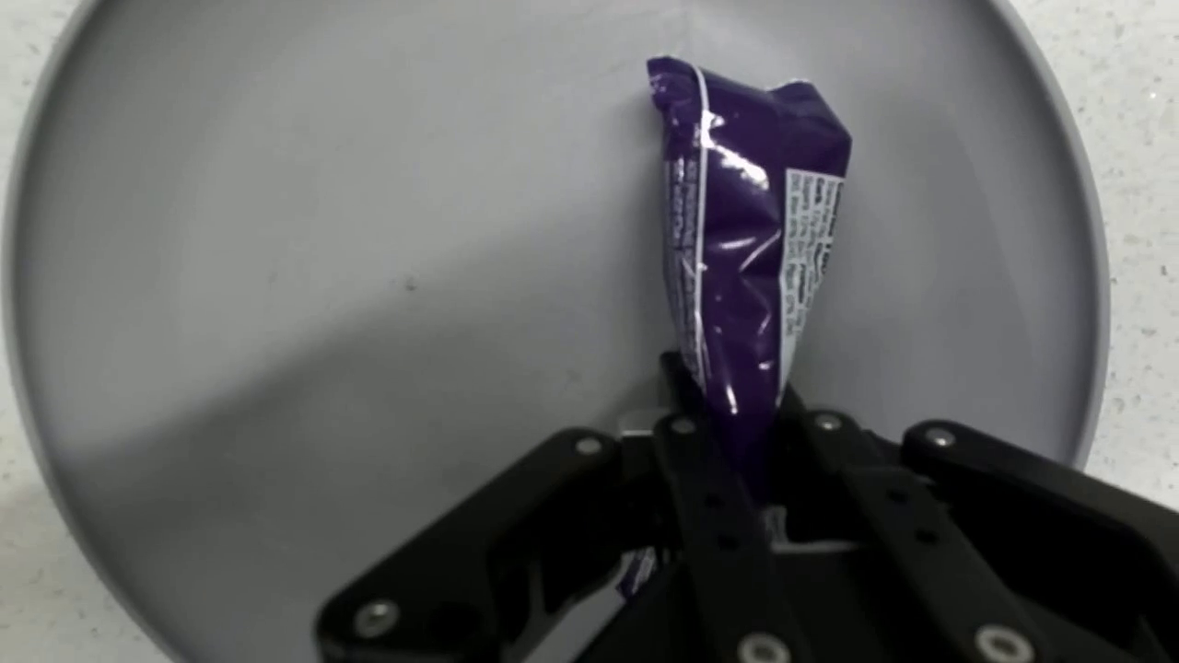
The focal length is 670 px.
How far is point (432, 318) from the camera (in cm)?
17.4
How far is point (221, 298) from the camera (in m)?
0.173
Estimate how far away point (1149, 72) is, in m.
0.154
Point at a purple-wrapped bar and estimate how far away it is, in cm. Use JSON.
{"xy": [741, 220], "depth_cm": 13.3}
